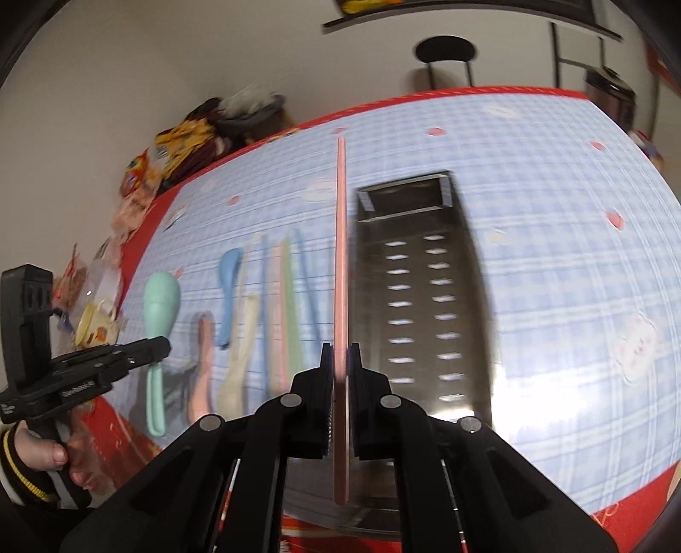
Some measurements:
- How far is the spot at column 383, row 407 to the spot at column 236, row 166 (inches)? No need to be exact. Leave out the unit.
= 23
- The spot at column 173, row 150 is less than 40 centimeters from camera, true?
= nope
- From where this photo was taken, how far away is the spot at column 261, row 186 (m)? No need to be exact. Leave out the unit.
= 0.41
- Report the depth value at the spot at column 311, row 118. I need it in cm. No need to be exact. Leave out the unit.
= 113
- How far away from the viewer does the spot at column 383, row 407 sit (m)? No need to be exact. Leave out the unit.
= 0.07
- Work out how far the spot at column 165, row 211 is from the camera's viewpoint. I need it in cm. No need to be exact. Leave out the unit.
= 60
